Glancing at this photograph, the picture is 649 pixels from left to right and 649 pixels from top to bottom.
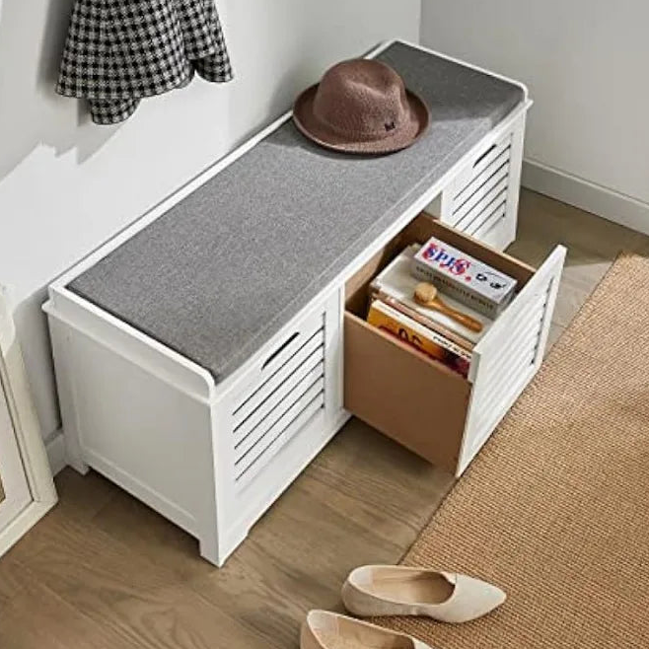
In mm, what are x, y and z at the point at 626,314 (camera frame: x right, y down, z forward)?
(593, -20, 2542)

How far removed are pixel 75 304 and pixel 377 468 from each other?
2.08 ft

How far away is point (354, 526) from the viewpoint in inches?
85.3

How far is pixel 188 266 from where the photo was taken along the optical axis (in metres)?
2.02

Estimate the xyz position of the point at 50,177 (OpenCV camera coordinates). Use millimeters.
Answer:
(-406, -219, 1904)

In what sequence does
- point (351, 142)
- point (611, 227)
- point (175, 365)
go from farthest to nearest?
point (611, 227) > point (351, 142) > point (175, 365)

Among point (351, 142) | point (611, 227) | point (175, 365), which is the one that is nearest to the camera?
point (175, 365)

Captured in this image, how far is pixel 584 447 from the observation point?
7.53 ft

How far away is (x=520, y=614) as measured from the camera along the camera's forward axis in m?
2.03

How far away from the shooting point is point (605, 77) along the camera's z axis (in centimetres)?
257

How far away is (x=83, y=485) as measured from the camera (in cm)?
222

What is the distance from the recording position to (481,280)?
2168 mm

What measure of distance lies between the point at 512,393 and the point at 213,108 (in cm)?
73

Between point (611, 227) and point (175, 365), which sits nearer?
point (175, 365)

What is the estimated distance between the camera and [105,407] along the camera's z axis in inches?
81.5

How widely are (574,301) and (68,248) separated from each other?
1.06 metres

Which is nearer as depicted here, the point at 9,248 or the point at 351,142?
the point at 9,248

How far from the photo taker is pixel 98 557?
211cm

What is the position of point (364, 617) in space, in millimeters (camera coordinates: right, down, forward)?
(63, 460, 2021)

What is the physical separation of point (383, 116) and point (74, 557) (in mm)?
916

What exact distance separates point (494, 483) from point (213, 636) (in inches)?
22.1

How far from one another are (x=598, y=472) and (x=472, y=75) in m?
0.79

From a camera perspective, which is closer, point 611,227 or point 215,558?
point 215,558
